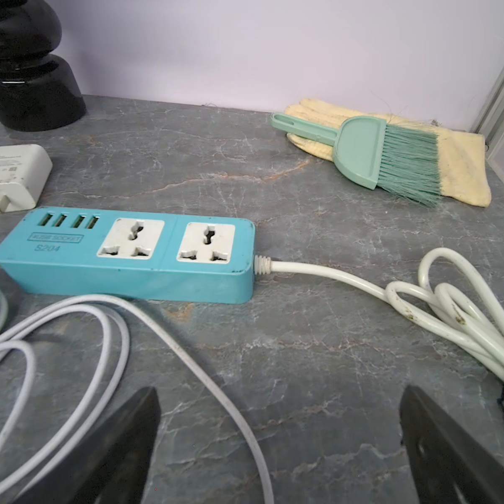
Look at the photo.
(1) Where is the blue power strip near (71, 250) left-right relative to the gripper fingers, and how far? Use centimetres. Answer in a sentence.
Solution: In the left-right direction, the blue power strip near (71, 250) is displaced from the claw by 13.0 centimetres to the left.
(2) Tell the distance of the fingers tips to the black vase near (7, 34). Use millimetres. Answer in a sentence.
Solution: Measured from the fingertips, the black vase near (7, 34) is 395 millimetres away.
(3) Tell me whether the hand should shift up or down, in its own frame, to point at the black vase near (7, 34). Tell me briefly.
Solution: It's up.
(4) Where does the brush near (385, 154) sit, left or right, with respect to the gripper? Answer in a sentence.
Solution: Relative to the end effector, the brush near (385, 154) falls on the right.
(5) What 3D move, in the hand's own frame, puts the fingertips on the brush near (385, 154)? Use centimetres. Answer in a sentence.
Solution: Go 11.8 centimetres to the right, 3.5 centimetres up and 25.5 centimetres forward.
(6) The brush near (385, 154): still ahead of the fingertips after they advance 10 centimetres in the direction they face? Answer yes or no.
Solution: yes
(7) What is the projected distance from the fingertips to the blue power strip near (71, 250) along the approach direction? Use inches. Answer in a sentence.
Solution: The forward offset of the blue power strip near (71, 250) from the gripper's fingertips along the gripper's axis is 3.8 inches.
